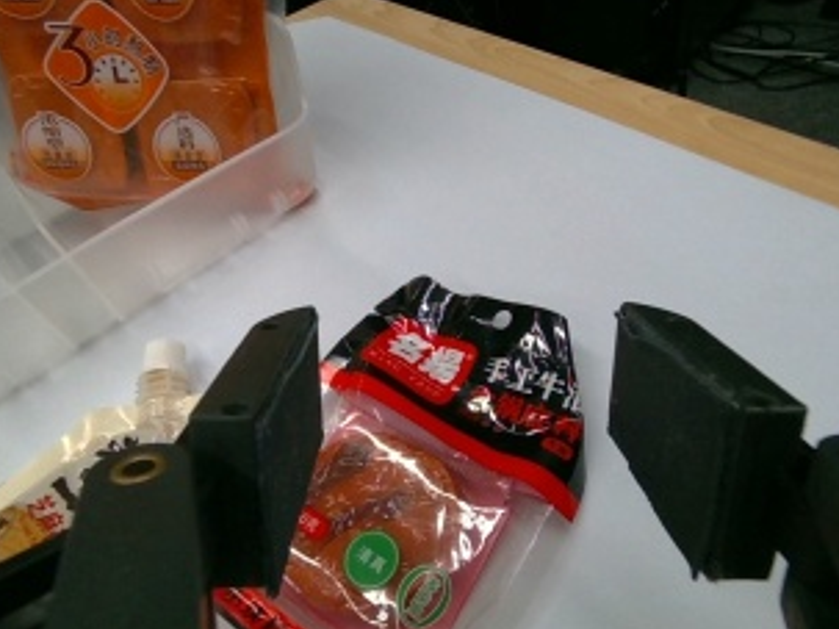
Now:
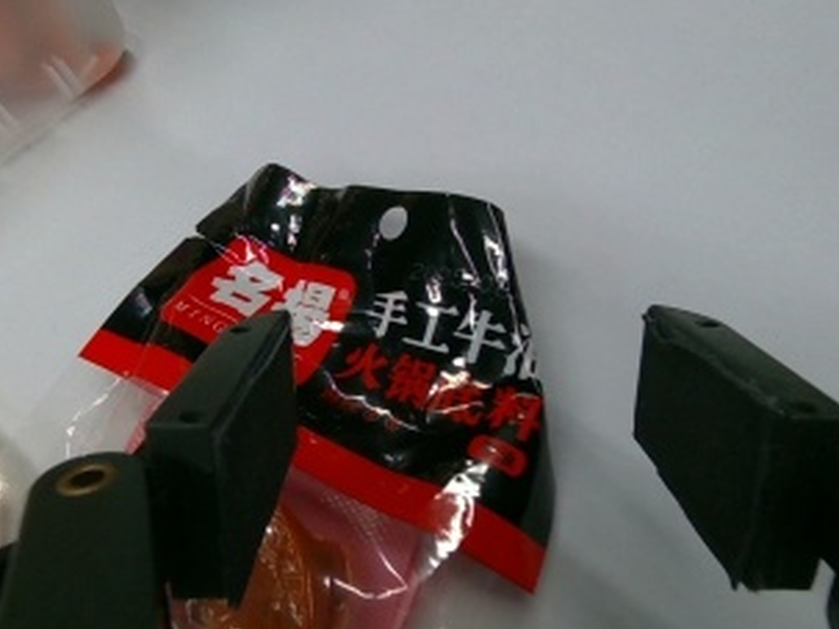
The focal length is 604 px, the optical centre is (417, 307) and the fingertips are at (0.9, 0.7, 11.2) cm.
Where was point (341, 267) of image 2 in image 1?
[468, 341]
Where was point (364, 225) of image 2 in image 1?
[482, 319]
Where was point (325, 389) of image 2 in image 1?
[461, 407]
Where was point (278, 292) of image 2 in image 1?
[428, 351]
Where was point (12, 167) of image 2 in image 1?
[237, 254]
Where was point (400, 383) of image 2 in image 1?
[502, 408]
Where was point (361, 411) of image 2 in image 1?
[481, 420]
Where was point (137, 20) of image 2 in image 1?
[322, 168]
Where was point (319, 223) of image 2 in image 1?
[454, 314]
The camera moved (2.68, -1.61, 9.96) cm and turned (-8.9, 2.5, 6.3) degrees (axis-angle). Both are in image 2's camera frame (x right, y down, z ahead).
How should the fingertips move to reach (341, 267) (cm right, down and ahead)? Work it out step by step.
Same point in image 1: (468, 341)
Lens distortion: small
Without the rotation = (468, 341) rotated by (8.9, -2.5, -6.3) degrees = (440, 243)
Shift in x = 440 − 341 = 99 px
Pixels from centre = 440 − 417 = 23 px
Depth = (focal length × move right − pixels from centre × move ahead) ÷ shift = (604 × 2.68 − 23 × 9.96) ÷ 99 = (1618.72 − 229.08) ÷ 99 = 1389.64 ÷ 99 = 14.0 cm
Right of the camera = (x − centre x) × depth ÷ focal length = (341 − 417) × 14.0 ÷ 604 = -1.8 cm
Down from the camera = (y − centre y) × depth ÷ focal length = (267 − 307) × 14.0 ÷ 604 = -0.9 cm
Offset = (right, down, depth) − fingertips = (-1.8, -0.9, 14.0) − (0.9, 0.7, 11.2) = (-2.7, -1.6, 2.8) cm
Would the fingertips close on that exact spot? no
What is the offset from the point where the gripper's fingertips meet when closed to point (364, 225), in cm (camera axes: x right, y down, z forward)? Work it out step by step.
Same point in image 1: (482, 319)
Lens distortion: small
Without the rotation = (482, 319) rotated by (8.9, -2.5, -6.3) degrees = (452, 219)
Shift in x = 452 − 364 = 88 px
Pixels from centre = 452 − 417 = 35 px
Depth = (focal length × move right − pixels from centre × move ahead) ÷ shift = (604 × 2.68 − 35 × 9.96) ÷ 88 = (1618.72 − 348.6) ÷ 88 = 1270.12 ÷ 88 = 14.4 cm
Right of the camera = (x − centre x) × depth ÷ focal length = (364 − 417) × 14.4 ÷ 604 = -1.3 cm
Down from the camera = (y − centre y) × depth ÷ focal length = (225 − 307) × 14.4 ÷ 604 = -2.0 cm
Offset = (right, down, depth) − fingertips = (-1.3, -2.0, 14.4) − (0.9, 0.7, 11.2) = (-2.2, -2.7, 3.2) cm
Would the fingertips close on that exact spot? no
